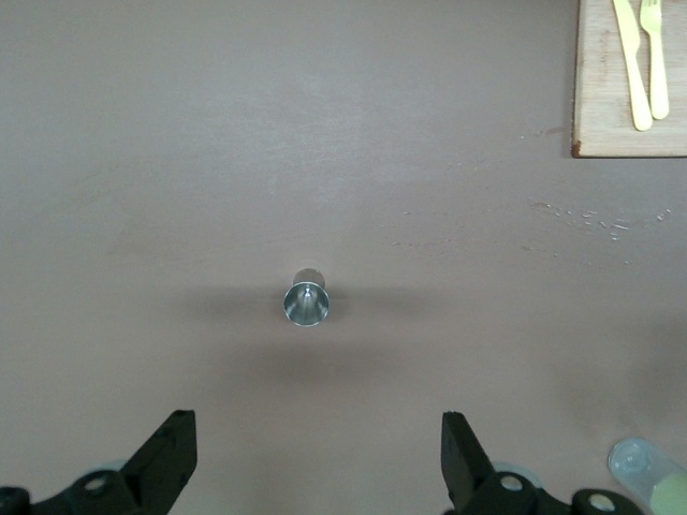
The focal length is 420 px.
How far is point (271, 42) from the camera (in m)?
0.503
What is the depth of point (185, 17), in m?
0.493
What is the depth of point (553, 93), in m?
0.532
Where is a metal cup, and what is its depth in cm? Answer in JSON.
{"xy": [306, 300], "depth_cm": 43.8}
